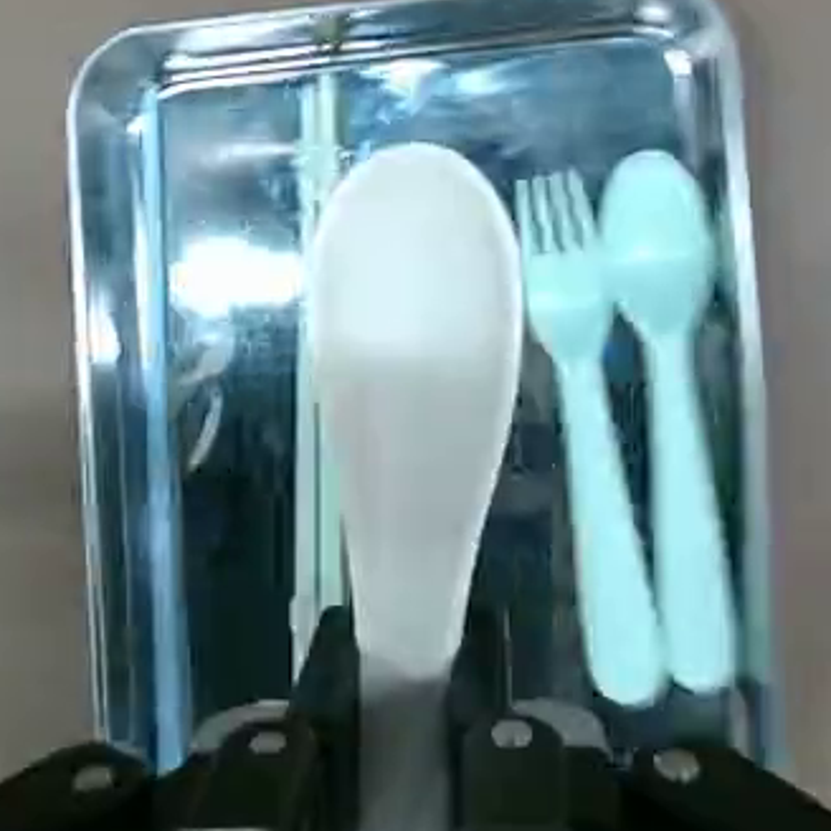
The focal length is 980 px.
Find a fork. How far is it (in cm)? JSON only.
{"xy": [563, 274], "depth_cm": 29.4}
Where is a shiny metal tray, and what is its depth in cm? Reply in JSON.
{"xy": [214, 125], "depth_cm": 32.1}
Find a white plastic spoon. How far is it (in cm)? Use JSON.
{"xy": [411, 262], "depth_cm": 14.2}
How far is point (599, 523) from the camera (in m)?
0.29
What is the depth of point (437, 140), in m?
0.31
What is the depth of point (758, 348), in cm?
28.4
